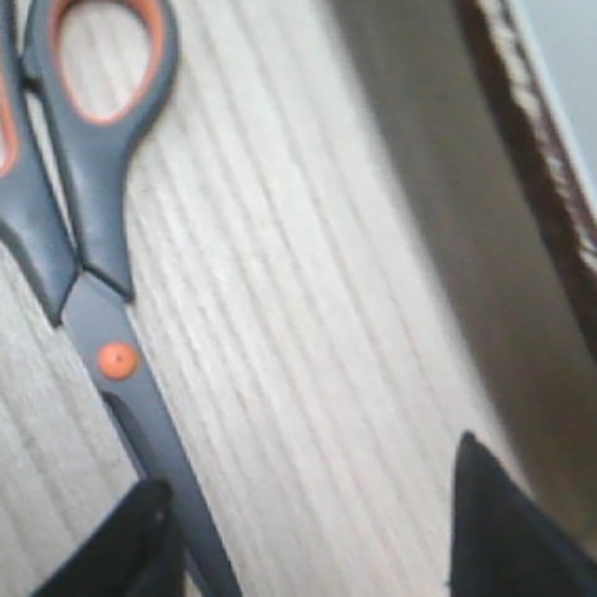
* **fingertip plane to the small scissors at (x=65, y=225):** 125 millimeters.
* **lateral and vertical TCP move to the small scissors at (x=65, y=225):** Left by 66 millimeters; up by 6 millimeters.
